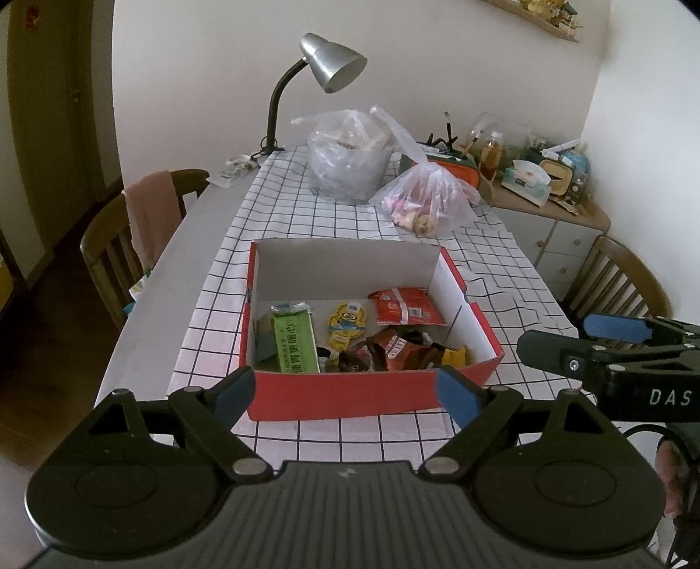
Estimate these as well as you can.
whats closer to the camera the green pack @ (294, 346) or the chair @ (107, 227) the green pack
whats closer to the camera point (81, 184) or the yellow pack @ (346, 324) the yellow pack @ (346, 324)
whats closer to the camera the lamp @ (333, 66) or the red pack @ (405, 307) the red pack
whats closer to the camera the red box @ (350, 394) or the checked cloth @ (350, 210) the red box
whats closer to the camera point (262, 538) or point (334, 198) point (262, 538)
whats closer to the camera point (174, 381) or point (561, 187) point (174, 381)
